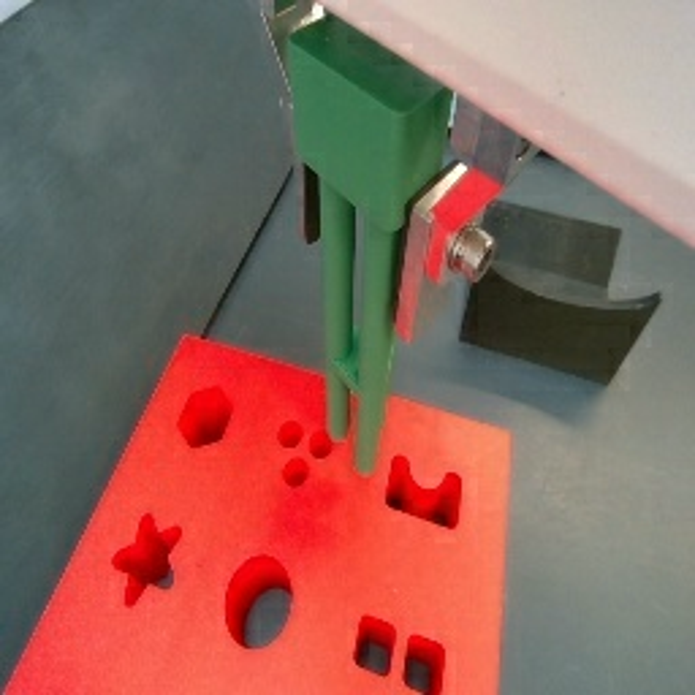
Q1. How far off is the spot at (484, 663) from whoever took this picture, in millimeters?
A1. The spot at (484, 663) sits about 205 mm away.

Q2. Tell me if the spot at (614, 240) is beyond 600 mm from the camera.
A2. no

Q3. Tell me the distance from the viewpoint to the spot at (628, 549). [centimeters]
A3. The spot at (628, 549) sits about 27.5 cm away.

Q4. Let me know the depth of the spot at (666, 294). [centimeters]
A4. Approximately 37.5 cm.

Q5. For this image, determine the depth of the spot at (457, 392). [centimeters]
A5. Its depth is about 33.5 cm.

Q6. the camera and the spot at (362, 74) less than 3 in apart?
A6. no

